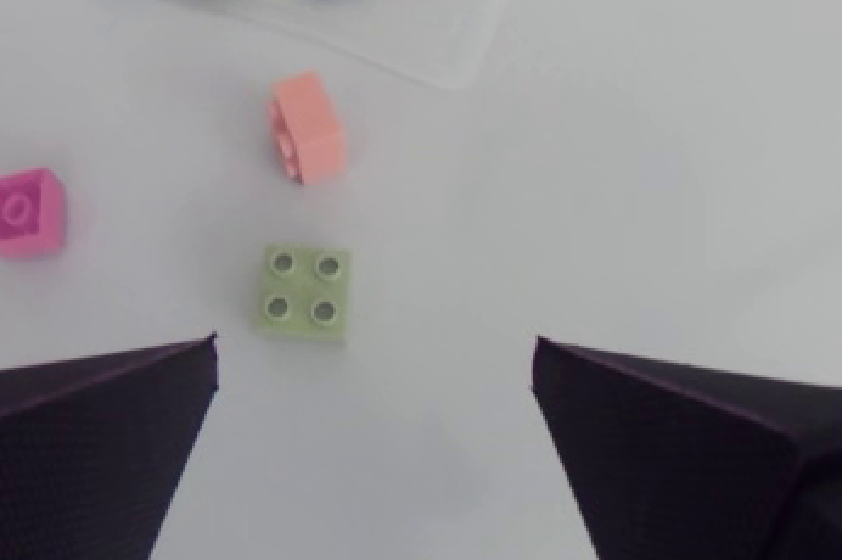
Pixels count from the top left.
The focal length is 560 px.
[request] the depth at the green brick?
[reply] 18.8 centimeters
[request] Teleop here, how wide is the green brick so I can set the jaws?
[reply] 3.0 centimeters
